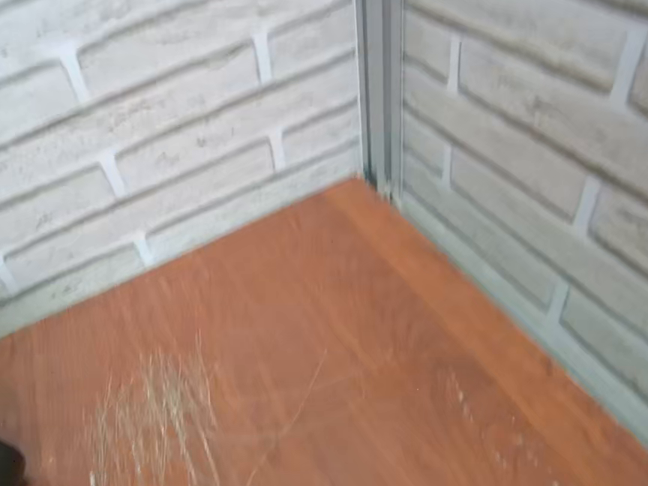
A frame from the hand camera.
From where the picture was taken, the point at (x=143, y=451) is about 356 millimeters away.
Looking at the point at (x=64, y=324) and the point at (x=323, y=72), the one further back is the point at (x=323, y=72).
The point at (x=99, y=82) and the point at (x=323, y=72) sit about 238 millimeters from each other.
The estimated depth of the point at (x=492, y=161) from the camera is 466 millimeters.
Relative to the camera, the point at (x=399, y=204) is deeper than the point at (x=99, y=82) by 139 millimeters.
